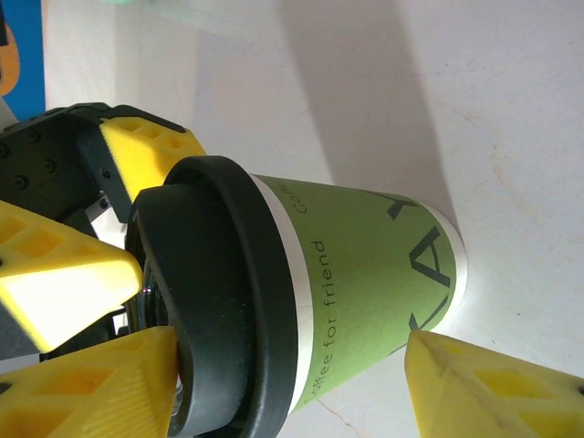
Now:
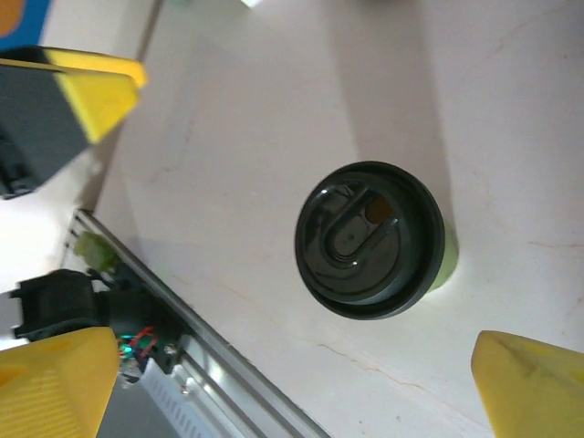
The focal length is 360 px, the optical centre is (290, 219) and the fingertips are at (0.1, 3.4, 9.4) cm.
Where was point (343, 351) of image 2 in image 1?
[337, 411]
